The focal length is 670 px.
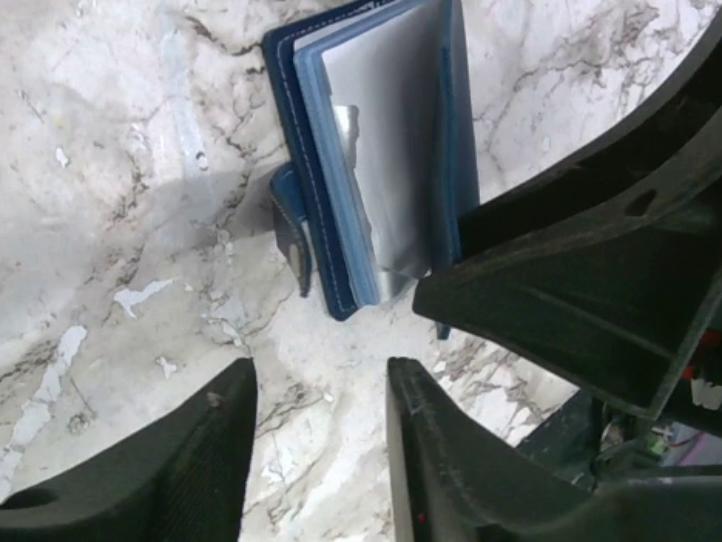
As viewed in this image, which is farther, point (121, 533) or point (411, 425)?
point (411, 425)

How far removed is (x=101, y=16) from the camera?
0.167 meters

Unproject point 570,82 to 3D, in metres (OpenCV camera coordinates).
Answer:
(0.100, -0.090, 0.324)

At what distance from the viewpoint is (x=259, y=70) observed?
7.99 inches

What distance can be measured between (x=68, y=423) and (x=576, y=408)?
31.8 cm

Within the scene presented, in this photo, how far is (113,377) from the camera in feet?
0.632

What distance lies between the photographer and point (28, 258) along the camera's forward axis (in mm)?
169

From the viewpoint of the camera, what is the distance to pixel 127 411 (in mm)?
198

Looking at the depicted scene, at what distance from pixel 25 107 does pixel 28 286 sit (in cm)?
4.5

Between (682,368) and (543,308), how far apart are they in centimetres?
4.1

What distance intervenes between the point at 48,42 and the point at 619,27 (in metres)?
0.285

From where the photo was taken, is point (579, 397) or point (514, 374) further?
point (579, 397)

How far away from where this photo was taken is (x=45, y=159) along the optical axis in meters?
0.166

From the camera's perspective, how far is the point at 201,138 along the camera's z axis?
0.639ft

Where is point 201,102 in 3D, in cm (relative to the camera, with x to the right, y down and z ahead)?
(-4.6, -4.8, 19.2)

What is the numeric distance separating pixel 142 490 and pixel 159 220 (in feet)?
0.417

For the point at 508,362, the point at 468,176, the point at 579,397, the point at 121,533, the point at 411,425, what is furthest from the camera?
the point at 579,397

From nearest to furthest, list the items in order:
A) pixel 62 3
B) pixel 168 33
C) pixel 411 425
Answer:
1. pixel 411 425
2. pixel 62 3
3. pixel 168 33

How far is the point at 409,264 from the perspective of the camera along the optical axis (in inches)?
9.46

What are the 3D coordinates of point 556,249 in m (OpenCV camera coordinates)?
(0.055, -0.006, 0.189)

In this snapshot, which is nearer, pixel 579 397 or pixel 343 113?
pixel 343 113

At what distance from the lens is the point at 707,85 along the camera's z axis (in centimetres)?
19.2
